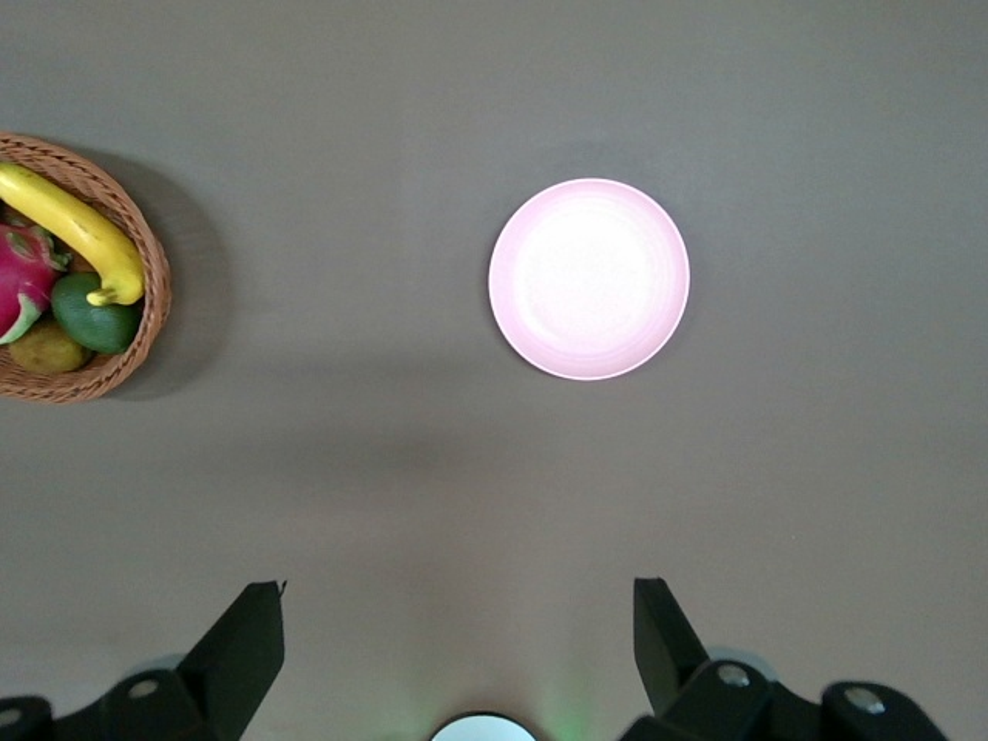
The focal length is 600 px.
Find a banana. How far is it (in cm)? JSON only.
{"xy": [36, 196], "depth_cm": 54.2}
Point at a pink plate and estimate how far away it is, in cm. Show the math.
Pixel: (588, 281)
Edges: (490, 279), (689, 279)
Size in pixels = 689 - 490 = 199 px
True size: about 19.6 cm
Distance = focal length * true size / size in pixels = 600 * 19.6 / 199 = 59.1 cm
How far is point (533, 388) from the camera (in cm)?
63.3
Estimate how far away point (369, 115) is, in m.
0.587
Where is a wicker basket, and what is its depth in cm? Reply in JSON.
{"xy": [50, 161], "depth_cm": 54.1}
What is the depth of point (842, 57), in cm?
56.9
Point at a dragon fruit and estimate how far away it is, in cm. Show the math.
Pixel: (33, 266)
Edges: (33, 226), (33, 320)
Size in pixels = 320 - 226 = 94 px
True size: about 9.1 cm
Distance = focal length * true size / size in pixels = 600 * 9.1 / 94 = 58.1 cm
